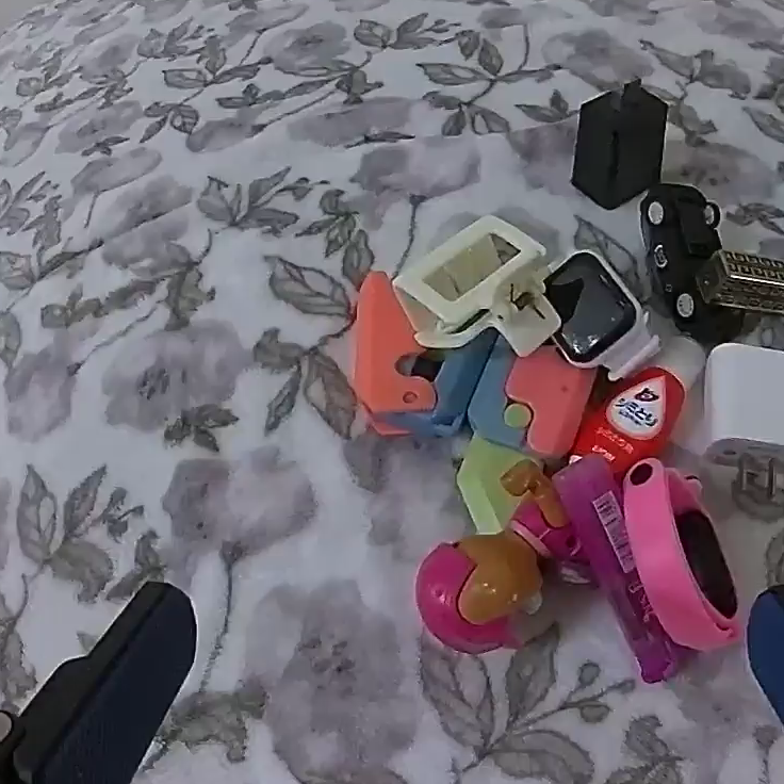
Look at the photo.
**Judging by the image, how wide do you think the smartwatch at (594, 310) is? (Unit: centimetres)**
3.4 centimetres.

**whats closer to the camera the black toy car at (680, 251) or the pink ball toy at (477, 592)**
The pink ball toy.

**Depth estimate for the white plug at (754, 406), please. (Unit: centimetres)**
22.9 centimetres.

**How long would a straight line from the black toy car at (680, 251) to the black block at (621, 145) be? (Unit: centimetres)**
6.1 centimetres.

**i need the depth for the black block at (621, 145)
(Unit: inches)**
11.2 inches.

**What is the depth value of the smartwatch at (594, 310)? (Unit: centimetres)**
23.8 centimetres.

